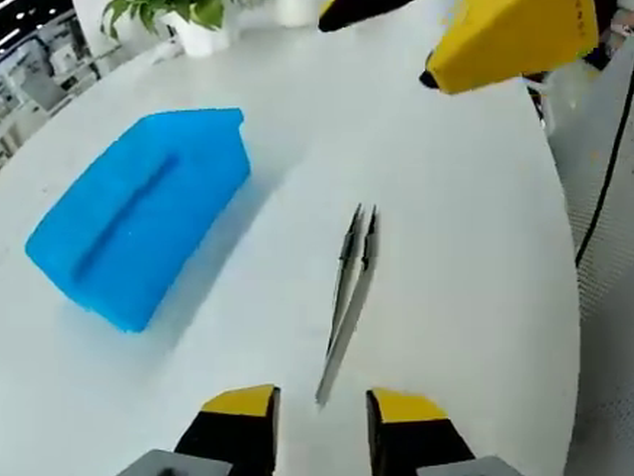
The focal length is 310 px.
Depth of pixel [108, 129] from the viewer in cm?
37.3
If I'm looking through this camera, how far away is the tweezers seen at [348, 295] in cm?
15.9
How much distance separates the camera from pixel [424, 102] in cm?
27.5
Please identify which of pixel [251, 169] and pixel [89, 325] is nearest the camera.
pixel [89, 325]
